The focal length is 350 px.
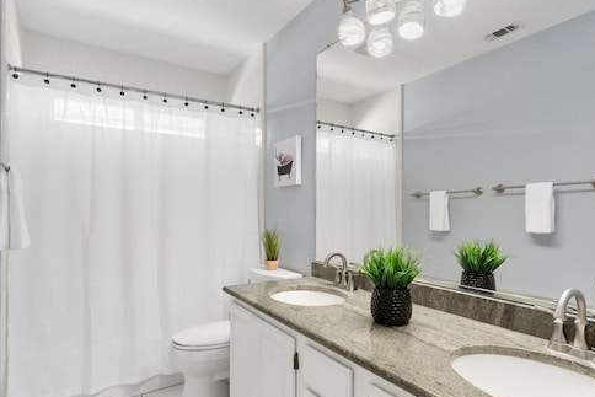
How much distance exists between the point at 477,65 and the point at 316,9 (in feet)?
4.38

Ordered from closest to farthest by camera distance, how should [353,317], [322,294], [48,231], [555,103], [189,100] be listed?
[555,103] → [353,317] → [322,294] → [48,231] → [189,100]

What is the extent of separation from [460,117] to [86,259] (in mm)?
2211

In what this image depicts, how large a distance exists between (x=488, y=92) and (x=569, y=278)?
666mm

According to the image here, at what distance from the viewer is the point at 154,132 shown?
2455 millimetres

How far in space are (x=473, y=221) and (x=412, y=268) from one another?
0.29 meters

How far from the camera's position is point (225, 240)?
2612 mm

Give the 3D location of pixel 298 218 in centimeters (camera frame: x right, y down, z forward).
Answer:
(1, 14, 238)

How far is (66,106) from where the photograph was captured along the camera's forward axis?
2.23 metres

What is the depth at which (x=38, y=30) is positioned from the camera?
261 centimetres

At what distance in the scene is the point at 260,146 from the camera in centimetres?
281

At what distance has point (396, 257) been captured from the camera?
124cm

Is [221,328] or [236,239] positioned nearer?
[221,328]

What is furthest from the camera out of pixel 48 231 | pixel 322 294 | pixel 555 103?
pixel 48 231

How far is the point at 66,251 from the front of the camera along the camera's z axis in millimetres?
2168

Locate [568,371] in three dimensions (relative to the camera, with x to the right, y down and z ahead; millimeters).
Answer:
(674, 431, 819)

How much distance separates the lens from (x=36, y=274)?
2.08 meters

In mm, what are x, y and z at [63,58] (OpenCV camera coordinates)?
(-1691, -1008, 2714)

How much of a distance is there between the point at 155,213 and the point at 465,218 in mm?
1942

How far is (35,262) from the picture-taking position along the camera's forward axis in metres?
2.09

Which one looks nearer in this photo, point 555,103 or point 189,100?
point 555,103

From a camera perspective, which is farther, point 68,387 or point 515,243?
point 68,387

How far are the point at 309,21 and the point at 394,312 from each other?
6.35 feet
